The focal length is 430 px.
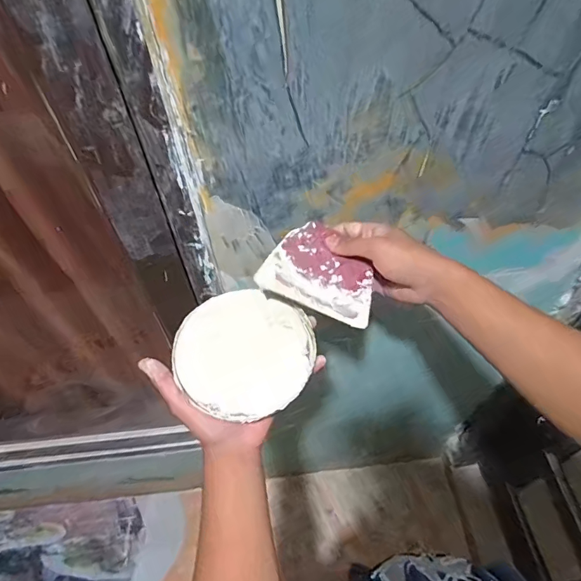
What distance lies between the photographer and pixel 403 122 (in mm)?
459

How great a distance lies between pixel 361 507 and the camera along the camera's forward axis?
1.358 m

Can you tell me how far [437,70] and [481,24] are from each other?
0.162 ft

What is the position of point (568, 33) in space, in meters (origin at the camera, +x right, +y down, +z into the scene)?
(0.257, -0.237, 0.399)

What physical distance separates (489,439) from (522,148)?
982mm

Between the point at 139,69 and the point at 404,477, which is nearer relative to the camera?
the point at 139,69

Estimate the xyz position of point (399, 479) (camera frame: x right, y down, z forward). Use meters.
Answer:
(0.343, 0.598, 1.362)

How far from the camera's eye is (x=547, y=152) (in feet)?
1.663

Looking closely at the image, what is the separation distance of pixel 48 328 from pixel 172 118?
759 millimetres

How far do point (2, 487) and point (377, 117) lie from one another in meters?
1.607

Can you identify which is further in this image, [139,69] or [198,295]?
[198,295]

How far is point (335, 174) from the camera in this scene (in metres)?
0.502

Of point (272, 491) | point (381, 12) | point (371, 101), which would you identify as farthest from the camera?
point (272, 491)

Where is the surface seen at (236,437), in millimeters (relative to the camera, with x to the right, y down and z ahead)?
(-55, 150, 442)

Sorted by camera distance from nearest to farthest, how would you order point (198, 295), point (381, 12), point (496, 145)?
point (381, 12)
point (496, 145)
point (198, 295)

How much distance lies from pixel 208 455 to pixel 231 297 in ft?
0.565

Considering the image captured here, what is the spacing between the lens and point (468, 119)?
0.460m

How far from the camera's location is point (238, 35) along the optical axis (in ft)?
1.245

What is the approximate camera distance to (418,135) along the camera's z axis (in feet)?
1.555

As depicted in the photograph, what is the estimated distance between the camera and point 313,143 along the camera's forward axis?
46.6 cm

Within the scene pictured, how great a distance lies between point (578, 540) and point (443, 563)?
629mm

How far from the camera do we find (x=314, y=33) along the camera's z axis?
38.2 centimetres

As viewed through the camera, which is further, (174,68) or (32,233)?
(32,233)
